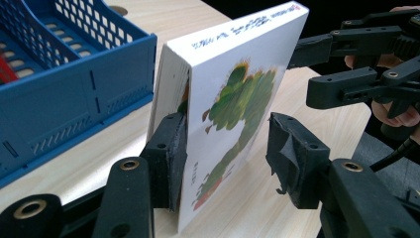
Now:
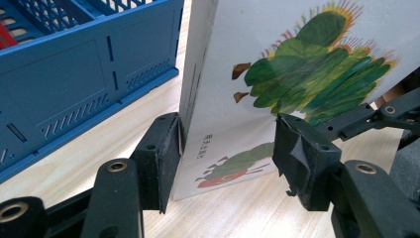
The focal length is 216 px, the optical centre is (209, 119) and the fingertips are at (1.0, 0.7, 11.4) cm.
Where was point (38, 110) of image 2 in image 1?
[29, 130]
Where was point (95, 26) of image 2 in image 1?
[80, 63]
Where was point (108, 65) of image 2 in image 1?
[91, 93]
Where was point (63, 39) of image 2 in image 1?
[53, 74]
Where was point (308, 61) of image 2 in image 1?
[236, 92]
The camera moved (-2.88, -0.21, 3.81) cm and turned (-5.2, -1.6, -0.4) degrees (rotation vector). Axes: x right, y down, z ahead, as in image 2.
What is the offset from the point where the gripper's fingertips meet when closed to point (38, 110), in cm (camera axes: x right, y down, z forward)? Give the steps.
Same point in image 1: (29, 130)
Lens distortion: small
With the camera's turn undone = (29, 130) rotated by (5.2, 1.6, 0.4) degrees = (39, 109)
Disparity in x = 39 − 38 = 1 px, too small to triangulate
Estimated depth ≈ 15.4 cm
Right of the camera ≈ -12.4 cm
Down from the camera ≈ -0.6 cm
From the fingertips = (right, down, depth) − fingertips = (-12.4, -0.6, 15.4) − (1.0, 0.7, 11.4) = (-13.4, -1.3, 4.0) cm
Would the fingertips close on that exact spot? no
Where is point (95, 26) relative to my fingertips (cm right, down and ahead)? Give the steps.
Same point in image 1: (80, 63)
Lens distortion: small
With the camera's turn undone = (80, 63) rotated by (5.2, 1.6, 0.4) degrees = (85, 42)
Disparity in y = 42 − 26 = 16 px
Pixels from centre = 42 − 119 = -77 px
Depth = (focal length × move down − pixels from centre × move ahead) / disparity = (216 × (-0.21) − (-77) × 3.81) / 16 = (-45.36 − (-293.37)) / 16 = 248.01 / 16 = 15.5 cm
Right of the camera = (x − centre x) × depth / focal length = (95 − 209) × 15.5 / 216 = -8.2 cm
Down from the camera = (y − centre y) × depth / focal length = (26 − 119) × 15.5 / 216 = -6.7 cm
From the fingertips = (right, down, depth) − fingertips = (-8.2, -6.7, 15.5) − (1.0, 0.7, 11.4) = (-9.2, -7.4, 4.1) cm
Would the fingertips close on that exact spot? no
